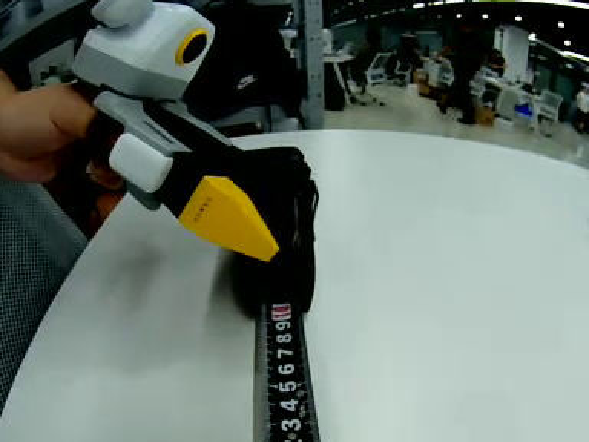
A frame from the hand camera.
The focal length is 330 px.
Q1. Say the depth of point (x=42, y=438).
A1. 11.2 centimeters

Q2. Point (x=402, y=155) is less than 19 centimeters from camera, true?
A2. no

Q3. Next: depth of point (x=373, y=80) minus depth of point (x=462, y=83).
A3. 50.6 centimeters

Q4. What's the depth of point (x=43, y=395) in this frame?
A4. 13.6 centimeters

Q5. depth of point (x=384, y=413)
A5. 13.3 centimeters

Q6. Depth estimate for point (x=54, y=109), please.
A6. 15.1 centimeters

